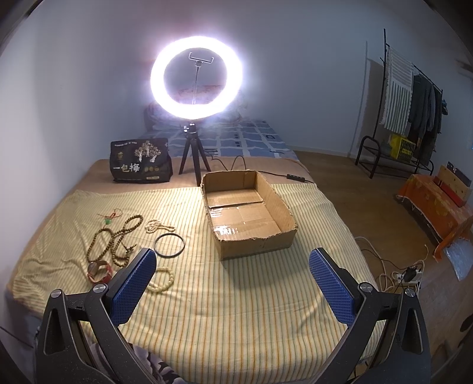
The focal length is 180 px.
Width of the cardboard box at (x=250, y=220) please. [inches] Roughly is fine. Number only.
7
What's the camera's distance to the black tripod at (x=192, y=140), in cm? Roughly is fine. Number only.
56
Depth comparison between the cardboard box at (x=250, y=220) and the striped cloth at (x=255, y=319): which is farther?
cardboard box
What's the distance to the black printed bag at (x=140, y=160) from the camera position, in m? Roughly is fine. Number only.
0.57
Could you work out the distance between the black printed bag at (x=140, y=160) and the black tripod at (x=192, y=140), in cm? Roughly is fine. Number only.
20
